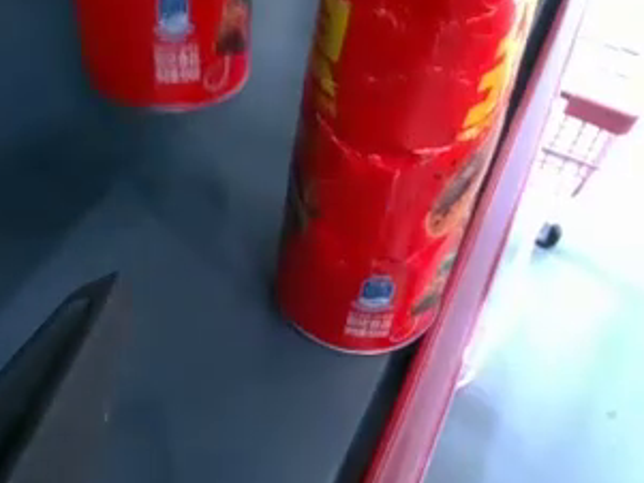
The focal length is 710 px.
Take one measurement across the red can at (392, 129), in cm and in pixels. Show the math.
Real span ~ 5.6 cm
Edge pixels: (303, 107), (492, 154)
Span in pixels = sqrt((492 - 303)**2 + (154 - 107)**2) = 195 px
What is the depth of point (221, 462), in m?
0.232
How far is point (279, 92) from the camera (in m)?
0.333
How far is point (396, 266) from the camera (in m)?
0.228
